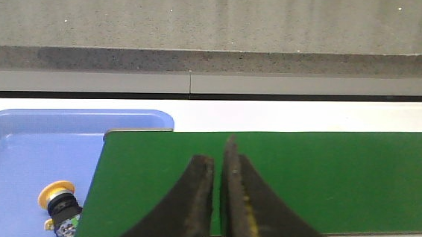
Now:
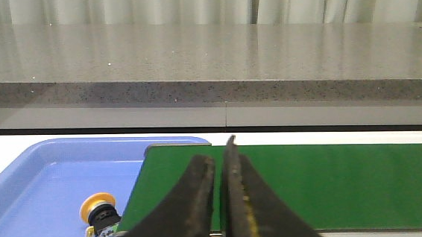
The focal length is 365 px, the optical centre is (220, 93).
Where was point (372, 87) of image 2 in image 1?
[335, 61]
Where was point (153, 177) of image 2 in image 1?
[112, 171]
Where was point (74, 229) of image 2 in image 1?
[34, 215]
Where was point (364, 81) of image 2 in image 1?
[328, 55]
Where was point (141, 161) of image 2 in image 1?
[101, 134]
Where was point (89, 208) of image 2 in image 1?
[48, 196]
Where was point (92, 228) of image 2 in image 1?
[51, 221]
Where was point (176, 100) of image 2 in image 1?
[138, 68]
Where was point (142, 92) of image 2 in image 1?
[102, 58]
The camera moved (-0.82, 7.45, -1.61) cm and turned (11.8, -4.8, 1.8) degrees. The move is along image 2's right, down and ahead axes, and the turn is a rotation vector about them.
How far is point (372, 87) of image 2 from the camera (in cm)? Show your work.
Match in image 1: (335, 61)
Lens distortion: small
With the camera's turn undone = (335, 61) rotated by (-11.8, 4.8, -1.8) degrees = (370, 132)
Disparity in y = 132 - 87 = 45 px
Pixels from centre = 132 - 93 = 39 px
Depth = (focal length × move down - pixels from centre × move ahead) / disparity = (365 × 7.45 - 39 × (-1.61)) / 45 = (2719.25 - (-62.79)) / 45 = 2782.04 / 45 = 61.8 cm
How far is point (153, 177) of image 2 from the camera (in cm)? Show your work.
Match in image 1: (112, 171)
Lens distortion: small
With the camera's turn undone = (112, 171) rotated by (-11.8, 4.8, -1.8) degrees = (142, 255)
Disparity in y = 255 - 177 = 78 px
Pixels from centre = 255 - 93 = 162 px
Depth = (focal length × move down - pixels from centre × move ahead) / disparity = (365 × 7.45 - 162 × (-1.61)) / 78 = (2719.25 - (-260.82)) / 78 = 2980.07 / 78 = 38.2 cm
